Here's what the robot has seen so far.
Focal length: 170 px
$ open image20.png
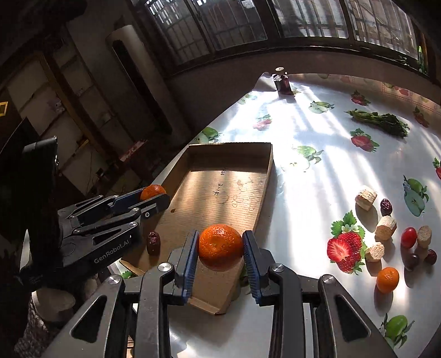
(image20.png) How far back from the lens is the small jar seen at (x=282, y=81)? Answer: 21.0 in
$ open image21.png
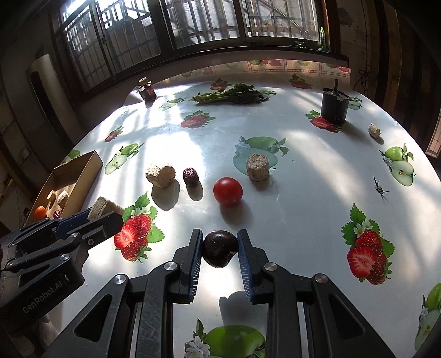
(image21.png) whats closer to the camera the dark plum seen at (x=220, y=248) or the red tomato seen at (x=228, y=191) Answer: The dark plum
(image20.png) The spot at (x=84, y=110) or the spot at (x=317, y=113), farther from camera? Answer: The spot at (x=84, y=110)
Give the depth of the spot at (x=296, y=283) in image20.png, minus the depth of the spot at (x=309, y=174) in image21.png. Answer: -5.1 in
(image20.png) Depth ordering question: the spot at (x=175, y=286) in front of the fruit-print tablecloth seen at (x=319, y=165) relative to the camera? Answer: Yep
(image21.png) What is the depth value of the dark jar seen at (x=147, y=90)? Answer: 20.8 in
